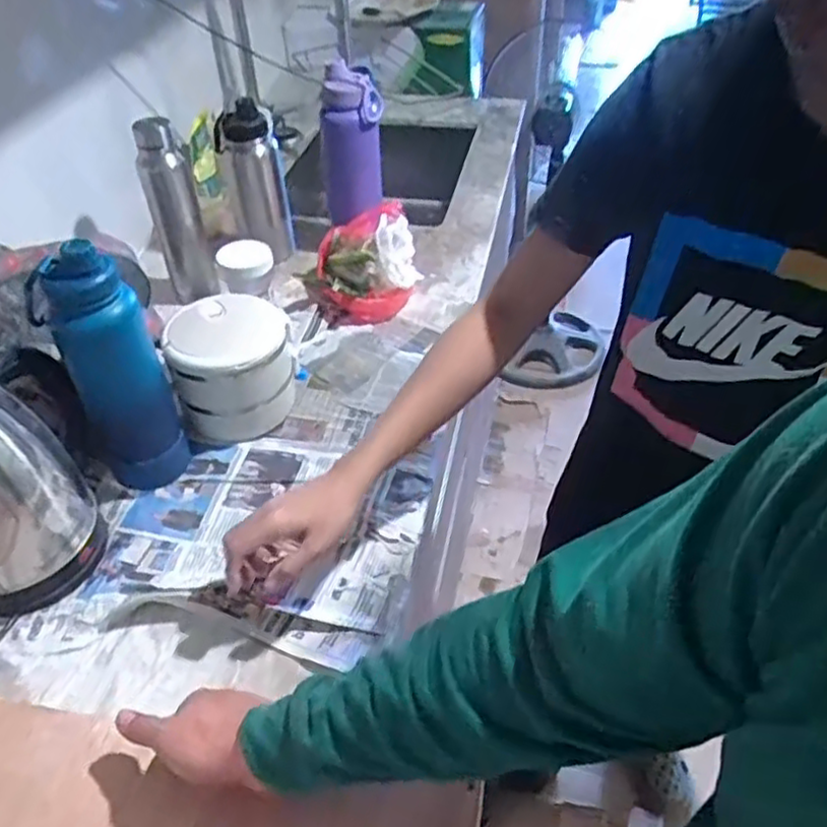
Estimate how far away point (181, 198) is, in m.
1.050
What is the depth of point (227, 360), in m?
0.837
